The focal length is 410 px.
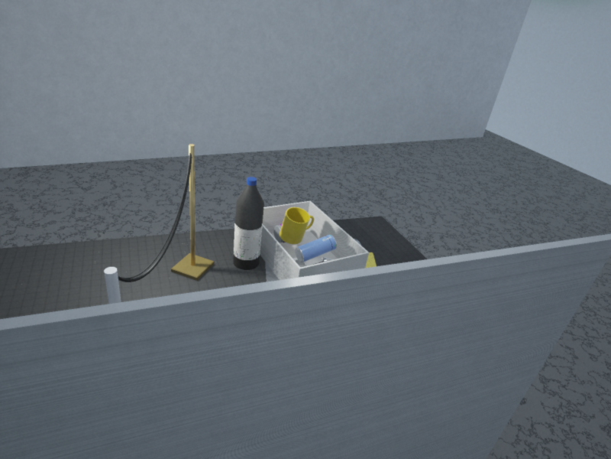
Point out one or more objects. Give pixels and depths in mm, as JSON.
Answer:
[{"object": "can", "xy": [315, 248], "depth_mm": 1312}, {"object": "mug", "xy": [295, 229], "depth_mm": 1385}, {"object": "bottle", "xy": [248, 226], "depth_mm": 1270}]

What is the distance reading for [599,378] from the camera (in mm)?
1991

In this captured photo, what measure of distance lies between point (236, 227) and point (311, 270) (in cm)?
28.0

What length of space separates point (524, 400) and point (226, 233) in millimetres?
1505

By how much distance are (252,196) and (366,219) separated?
2.282 feet

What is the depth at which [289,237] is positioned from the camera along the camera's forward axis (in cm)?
141.1

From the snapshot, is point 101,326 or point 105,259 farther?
point 105,259

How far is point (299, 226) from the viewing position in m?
1.379

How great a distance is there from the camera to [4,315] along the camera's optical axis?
105.3 centimetres

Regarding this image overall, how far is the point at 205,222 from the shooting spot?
2778 mm

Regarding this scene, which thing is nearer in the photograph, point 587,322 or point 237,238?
point 237,238

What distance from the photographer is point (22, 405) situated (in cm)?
55.6

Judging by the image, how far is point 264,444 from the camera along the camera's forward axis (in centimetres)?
83.1

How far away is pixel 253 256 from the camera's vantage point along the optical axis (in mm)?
1338

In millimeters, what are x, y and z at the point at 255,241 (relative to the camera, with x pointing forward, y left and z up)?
(1309, 161, -38)

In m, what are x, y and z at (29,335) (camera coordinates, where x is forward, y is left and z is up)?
(0.506, 0.344, -0.132)

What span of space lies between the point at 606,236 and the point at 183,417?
3.247ft
